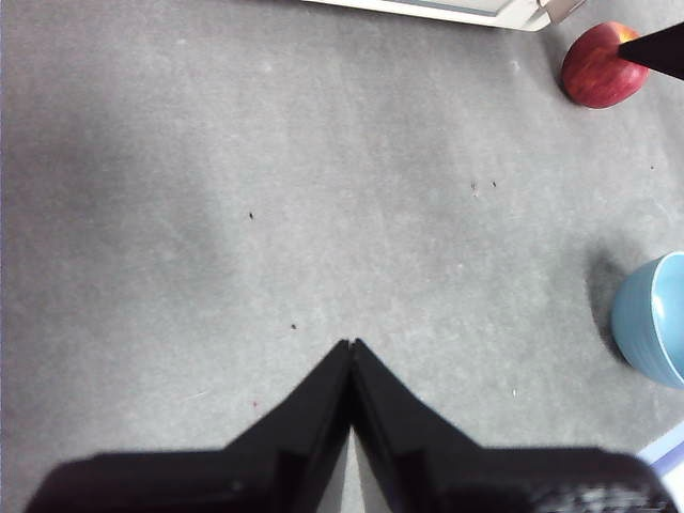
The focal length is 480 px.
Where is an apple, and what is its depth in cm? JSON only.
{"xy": [600, 67], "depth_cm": 44.6}
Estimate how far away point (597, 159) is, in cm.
49.0
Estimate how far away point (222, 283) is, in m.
0.28
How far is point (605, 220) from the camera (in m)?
0.47
